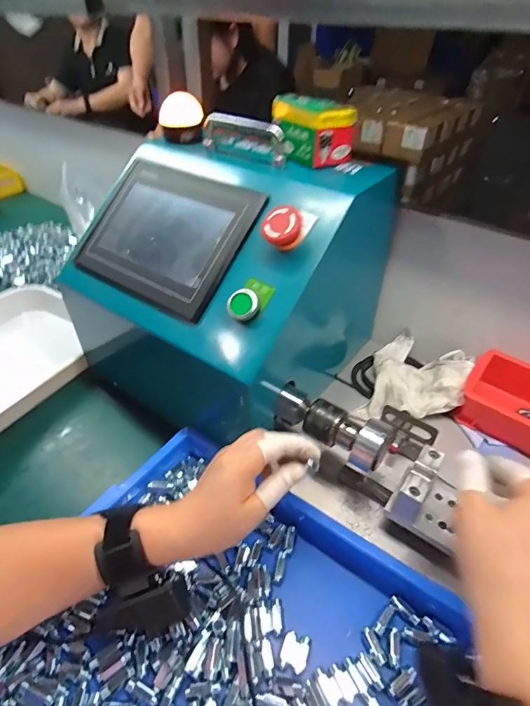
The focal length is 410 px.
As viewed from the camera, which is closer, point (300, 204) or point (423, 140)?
point (300, 204)

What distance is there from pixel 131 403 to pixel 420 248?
0.430 m

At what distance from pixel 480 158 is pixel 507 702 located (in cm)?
274.1

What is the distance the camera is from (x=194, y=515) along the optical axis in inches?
12.69

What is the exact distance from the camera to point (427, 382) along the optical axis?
51.6cm

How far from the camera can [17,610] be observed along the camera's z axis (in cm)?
30.1

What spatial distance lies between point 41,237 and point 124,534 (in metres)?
0.785

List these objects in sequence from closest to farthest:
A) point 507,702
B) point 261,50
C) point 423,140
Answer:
point 507,702 < point 261,50 < point 423,140

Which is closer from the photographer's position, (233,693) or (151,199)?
(233,693)

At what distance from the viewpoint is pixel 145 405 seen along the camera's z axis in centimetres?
53.6

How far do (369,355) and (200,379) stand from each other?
0.241 m

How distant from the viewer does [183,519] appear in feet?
1.061

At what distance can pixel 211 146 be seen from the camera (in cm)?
47.4

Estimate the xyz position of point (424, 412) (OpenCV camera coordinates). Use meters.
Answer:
(0.191, 0.071, 0.491)

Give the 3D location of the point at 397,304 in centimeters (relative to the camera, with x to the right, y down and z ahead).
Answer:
(18.5, -6.8, 57.2)

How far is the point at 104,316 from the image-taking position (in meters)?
0.598

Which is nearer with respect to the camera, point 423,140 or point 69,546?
point 69,546

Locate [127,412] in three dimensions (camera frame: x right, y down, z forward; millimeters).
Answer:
(-179, 78, 534)

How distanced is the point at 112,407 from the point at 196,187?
29.9cm

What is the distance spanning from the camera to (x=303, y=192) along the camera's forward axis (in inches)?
16.21

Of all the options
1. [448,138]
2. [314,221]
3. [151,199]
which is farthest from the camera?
[448,138]

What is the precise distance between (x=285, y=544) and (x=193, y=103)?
0.523 m

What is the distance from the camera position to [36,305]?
720 mm
